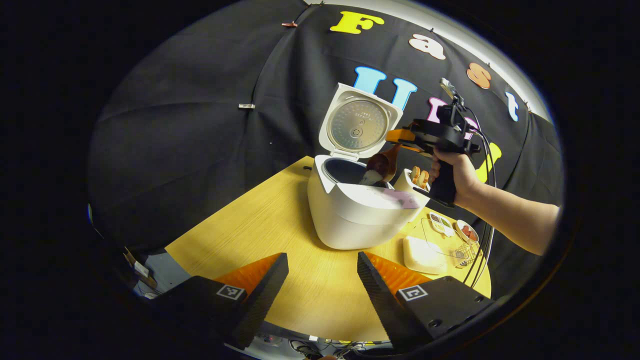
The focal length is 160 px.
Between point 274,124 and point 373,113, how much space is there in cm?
56.7

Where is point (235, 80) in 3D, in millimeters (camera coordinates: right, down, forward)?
(-412, -561, 530)

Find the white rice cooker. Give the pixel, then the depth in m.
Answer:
[350,215], 0.275 m

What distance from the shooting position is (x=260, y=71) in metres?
0.62

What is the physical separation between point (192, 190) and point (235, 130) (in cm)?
42.4

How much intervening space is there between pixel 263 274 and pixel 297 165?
2.174 feet

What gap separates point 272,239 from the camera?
1.111ft

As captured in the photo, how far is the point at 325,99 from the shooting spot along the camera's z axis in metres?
0.71

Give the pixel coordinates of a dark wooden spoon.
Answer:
(382,164)

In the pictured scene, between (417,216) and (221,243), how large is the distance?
2.460ft

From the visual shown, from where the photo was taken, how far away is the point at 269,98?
72.4 cm

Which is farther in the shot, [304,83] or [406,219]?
[304,83]

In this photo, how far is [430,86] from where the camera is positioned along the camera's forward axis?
529mm

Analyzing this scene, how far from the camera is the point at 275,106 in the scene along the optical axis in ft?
2.46

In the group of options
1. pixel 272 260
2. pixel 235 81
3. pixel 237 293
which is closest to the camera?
pixel 237 293

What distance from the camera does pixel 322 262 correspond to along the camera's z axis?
32.3 cm

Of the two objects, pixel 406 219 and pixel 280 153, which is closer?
pixel 406 219

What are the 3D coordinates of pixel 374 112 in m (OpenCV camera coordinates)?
(0.163, -0.247, 0.428)

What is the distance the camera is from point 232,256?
0.845ft

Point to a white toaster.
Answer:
(411, 184)
